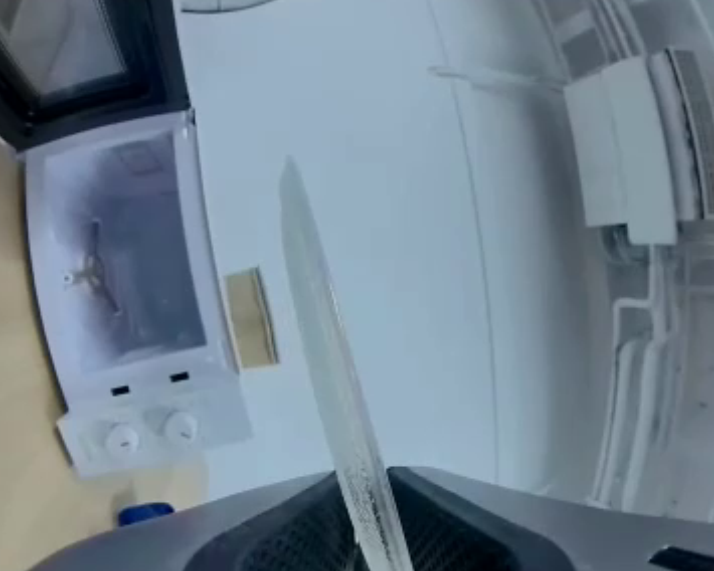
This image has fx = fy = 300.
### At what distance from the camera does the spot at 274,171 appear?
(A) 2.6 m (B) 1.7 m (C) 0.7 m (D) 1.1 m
D

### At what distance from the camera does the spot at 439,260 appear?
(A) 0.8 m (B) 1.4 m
B

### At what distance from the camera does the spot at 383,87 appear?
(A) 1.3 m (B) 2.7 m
A

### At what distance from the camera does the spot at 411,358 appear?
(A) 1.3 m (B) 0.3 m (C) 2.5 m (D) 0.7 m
A

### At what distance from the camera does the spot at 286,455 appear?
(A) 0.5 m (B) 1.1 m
B

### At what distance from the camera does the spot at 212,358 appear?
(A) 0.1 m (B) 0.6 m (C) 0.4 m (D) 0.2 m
C

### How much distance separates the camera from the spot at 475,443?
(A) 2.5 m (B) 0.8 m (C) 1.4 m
C

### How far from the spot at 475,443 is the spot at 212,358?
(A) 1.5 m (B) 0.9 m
A

